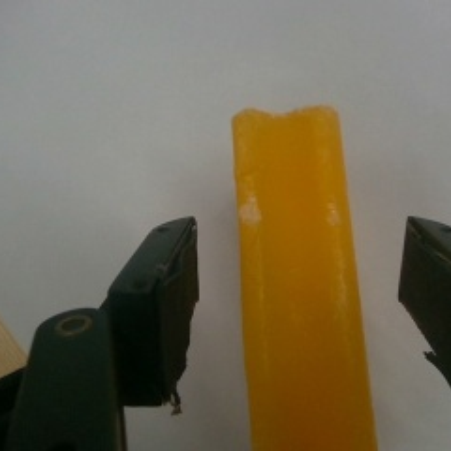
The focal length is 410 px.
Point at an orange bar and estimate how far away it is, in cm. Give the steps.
Position in the image: (301, 303)
Edge pixels: (241, 286), (355, 276)
Apparent span = sqrt((355 - 241)^2 + (286 - 276)^2) = 114 px
True span ≈ 3.0 cm
Depth = focal length * true span / apparent span = 410 * 3.0 / 114 = 10.8 cm
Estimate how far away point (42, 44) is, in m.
0.193
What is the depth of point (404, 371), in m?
0.154
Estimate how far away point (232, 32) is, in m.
0.188
